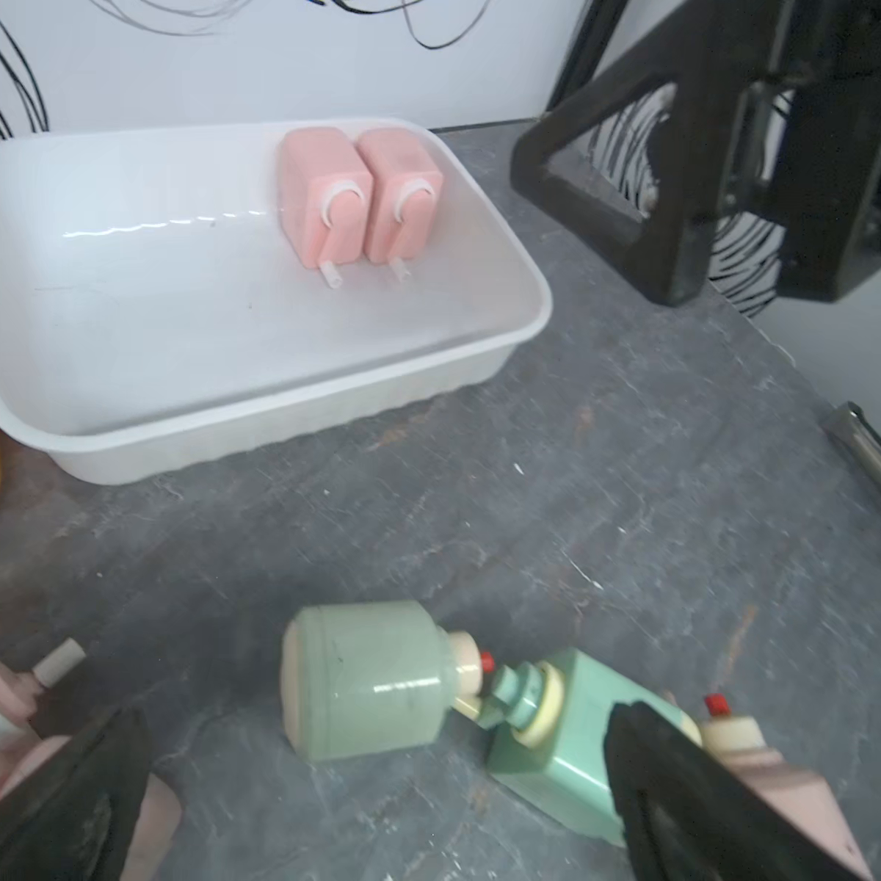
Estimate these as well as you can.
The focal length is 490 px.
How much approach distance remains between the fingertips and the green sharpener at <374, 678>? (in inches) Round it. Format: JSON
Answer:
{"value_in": 3}
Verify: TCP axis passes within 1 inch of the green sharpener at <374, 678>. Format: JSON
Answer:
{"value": false}
